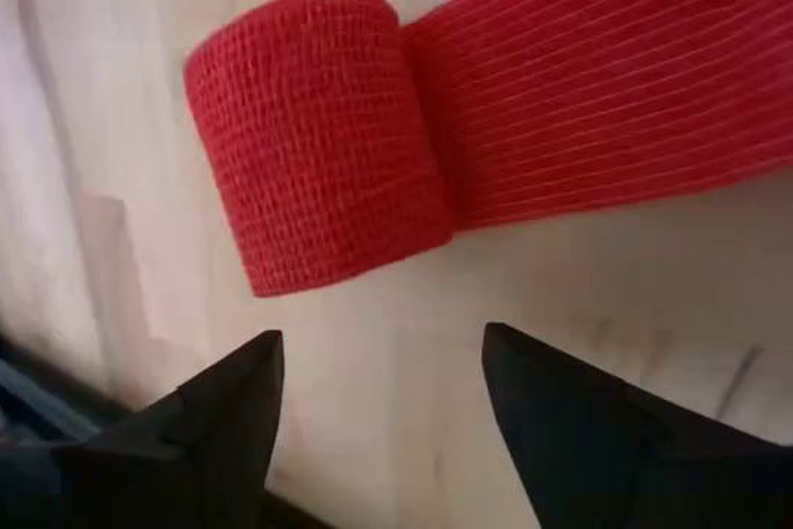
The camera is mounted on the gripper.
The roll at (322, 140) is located 2.0 inches from the end effector's fingertips.
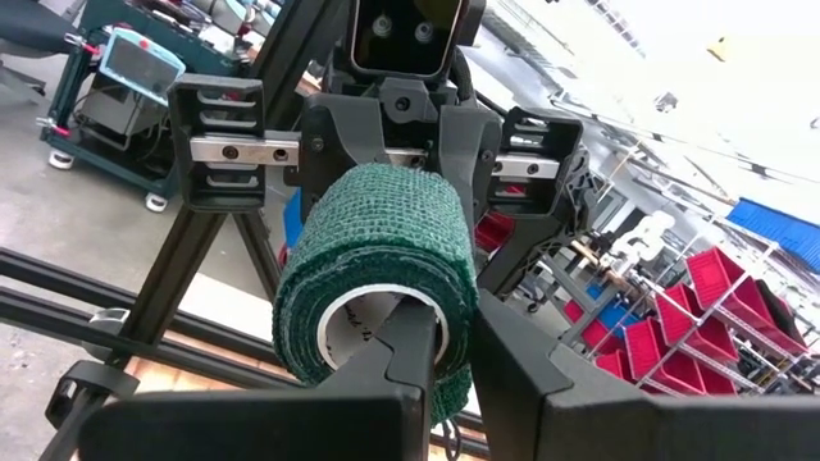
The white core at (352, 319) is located 1.2 inches from the end effector's fingertips.
